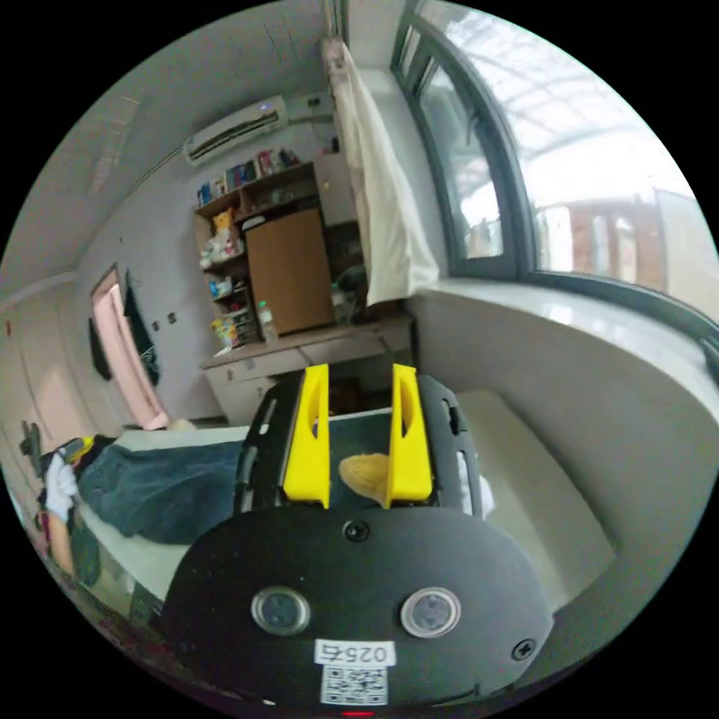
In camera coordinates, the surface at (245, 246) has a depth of 116.8 cm.
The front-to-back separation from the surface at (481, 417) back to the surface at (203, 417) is 157.5 cm.
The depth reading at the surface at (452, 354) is 69.4 cm.
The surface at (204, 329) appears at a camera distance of 158.7 cm.
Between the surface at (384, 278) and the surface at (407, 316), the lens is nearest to the surface at (384, 278).
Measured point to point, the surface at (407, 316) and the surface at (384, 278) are 31.6 cm apart.
